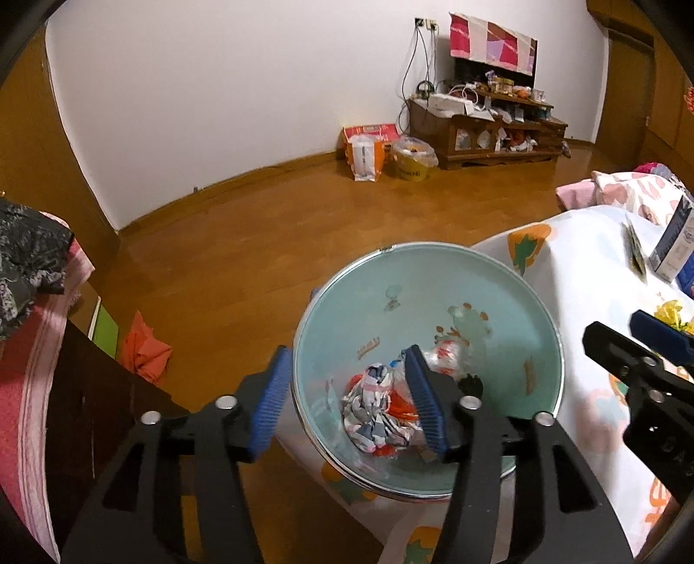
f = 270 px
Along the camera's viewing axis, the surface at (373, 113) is 5.2 feet out.
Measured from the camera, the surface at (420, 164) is 4.6 feet away.
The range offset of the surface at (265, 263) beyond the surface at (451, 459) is 3.6 feet.
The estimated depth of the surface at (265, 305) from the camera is 3.3 feet.
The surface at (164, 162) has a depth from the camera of 4.5 feet.
